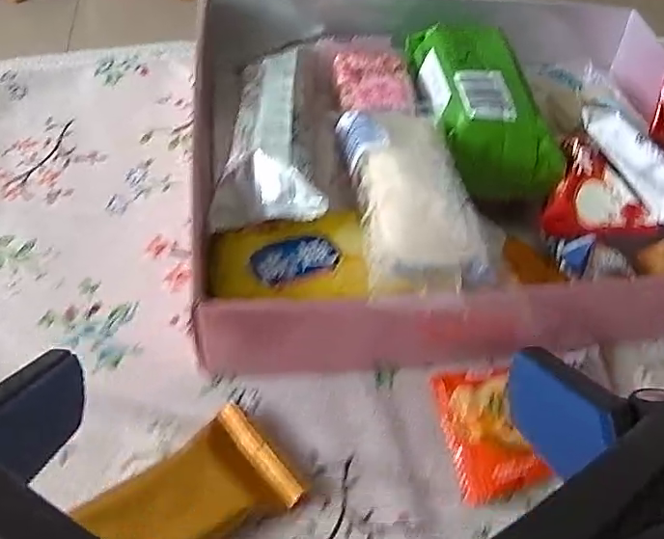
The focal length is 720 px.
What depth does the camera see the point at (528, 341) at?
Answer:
26.1 cm
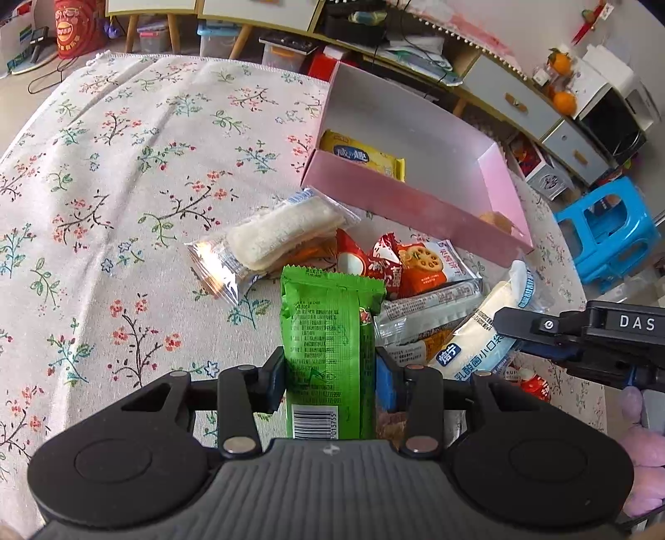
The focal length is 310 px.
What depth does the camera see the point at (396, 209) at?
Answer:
25.9 cm
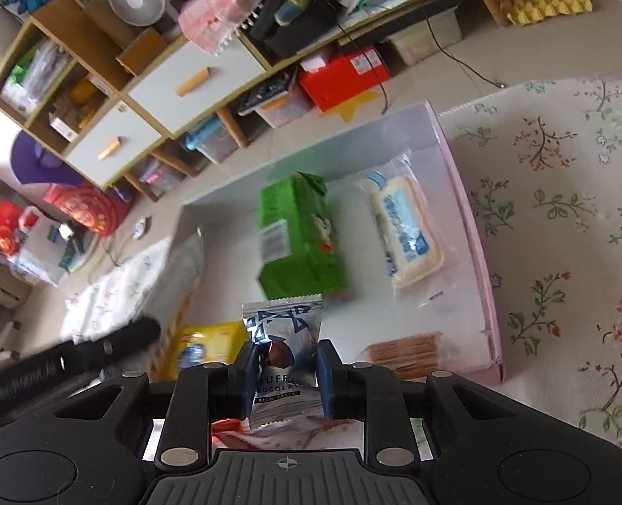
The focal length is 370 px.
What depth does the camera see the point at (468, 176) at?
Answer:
24.5 cm
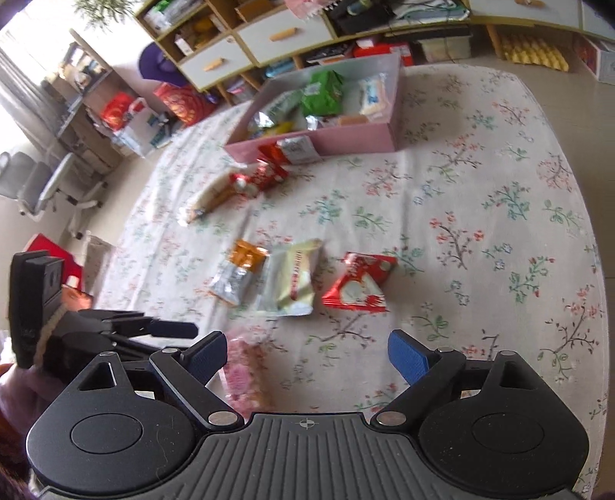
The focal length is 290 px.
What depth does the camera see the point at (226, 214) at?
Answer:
38.3 cm
